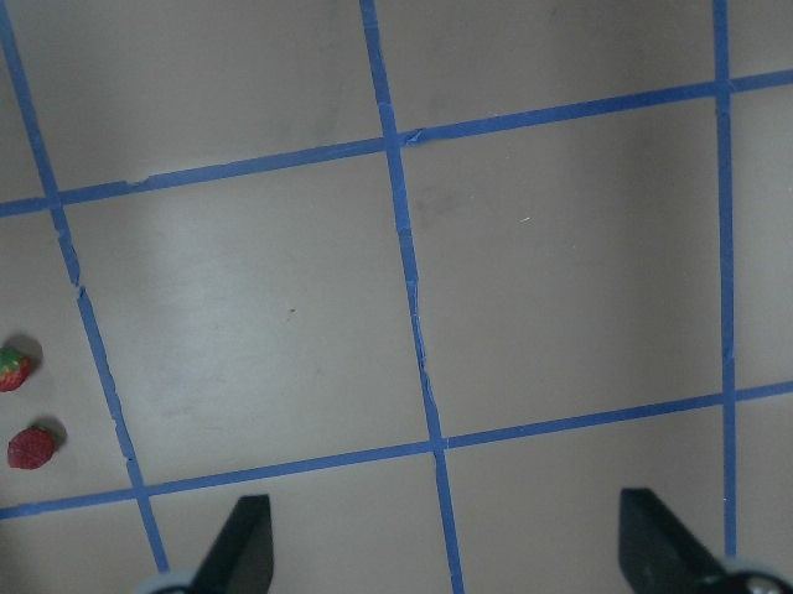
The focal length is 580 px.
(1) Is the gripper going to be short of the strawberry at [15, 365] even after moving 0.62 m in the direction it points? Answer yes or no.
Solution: no
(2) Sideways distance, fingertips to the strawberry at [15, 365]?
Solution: left 0.30 m
